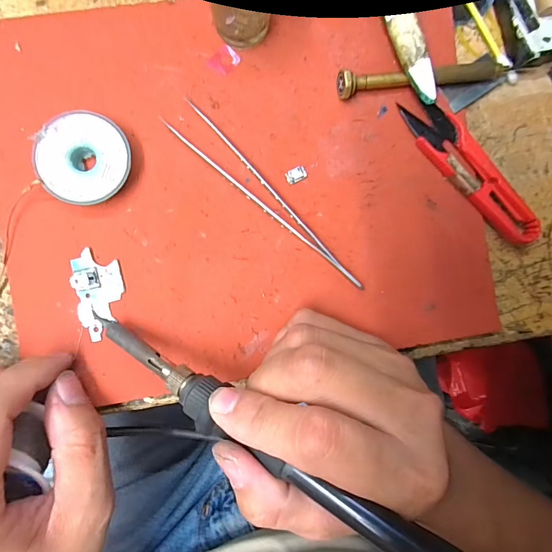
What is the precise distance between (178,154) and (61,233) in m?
0.073

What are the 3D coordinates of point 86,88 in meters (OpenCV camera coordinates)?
(-0.098, -0.097, 0.197)

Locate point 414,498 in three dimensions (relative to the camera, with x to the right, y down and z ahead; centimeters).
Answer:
(4.9, 7.8, 13.4)

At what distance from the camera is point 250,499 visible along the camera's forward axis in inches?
5.81

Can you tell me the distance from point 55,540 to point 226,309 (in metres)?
0.124

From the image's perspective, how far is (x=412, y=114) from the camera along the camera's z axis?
208 mm

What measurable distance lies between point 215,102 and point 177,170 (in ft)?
0.136

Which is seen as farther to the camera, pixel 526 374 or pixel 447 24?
pixel 526 374

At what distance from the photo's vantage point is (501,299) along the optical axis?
0.720ft

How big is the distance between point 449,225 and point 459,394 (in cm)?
48.6

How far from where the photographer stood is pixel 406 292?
210 mm

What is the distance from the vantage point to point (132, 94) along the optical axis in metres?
0.199

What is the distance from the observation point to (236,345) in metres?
0.204

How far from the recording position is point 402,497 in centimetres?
13.4

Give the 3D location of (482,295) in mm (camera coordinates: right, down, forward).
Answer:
(116, 11, 213)

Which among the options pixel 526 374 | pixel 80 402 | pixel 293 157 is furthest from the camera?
pixel 526 374

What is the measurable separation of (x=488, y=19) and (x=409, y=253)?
5.55 inches

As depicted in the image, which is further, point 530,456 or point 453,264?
point 530,456

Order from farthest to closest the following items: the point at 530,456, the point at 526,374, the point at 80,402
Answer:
the point at 530,456, the point at 526,374, the point at 80,402

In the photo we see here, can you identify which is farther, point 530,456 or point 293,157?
point 530,456

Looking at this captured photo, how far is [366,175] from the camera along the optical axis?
8.21 inches

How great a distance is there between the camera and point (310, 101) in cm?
20.6

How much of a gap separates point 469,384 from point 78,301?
583 millimetres
